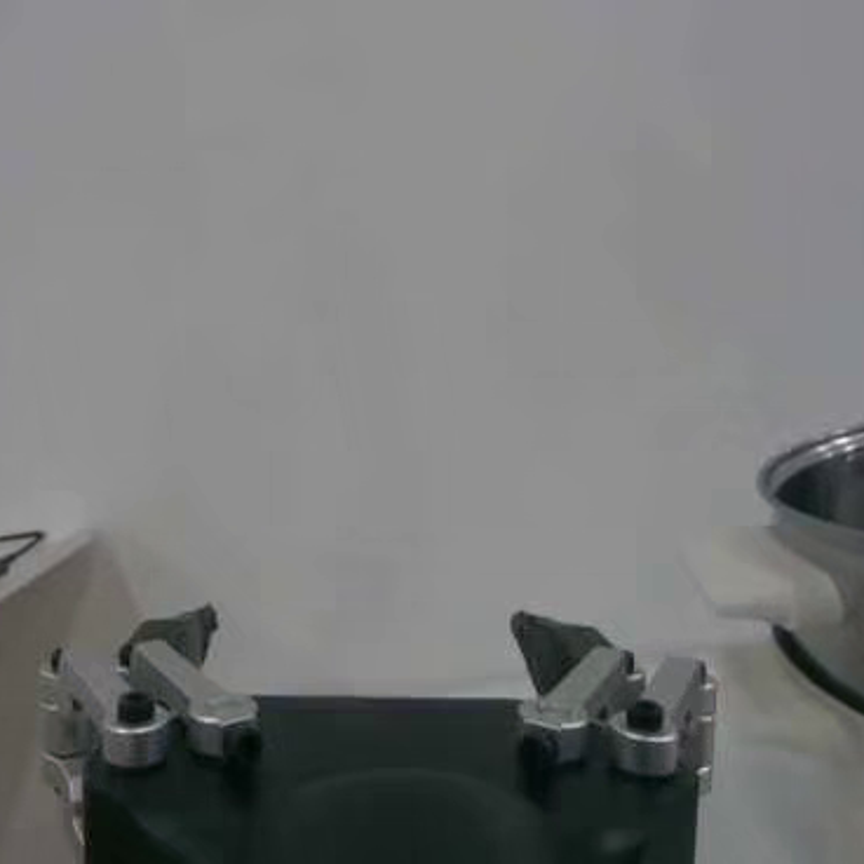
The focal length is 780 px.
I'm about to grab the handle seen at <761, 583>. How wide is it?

6.3 cm.

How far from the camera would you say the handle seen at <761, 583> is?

32.0 cm.

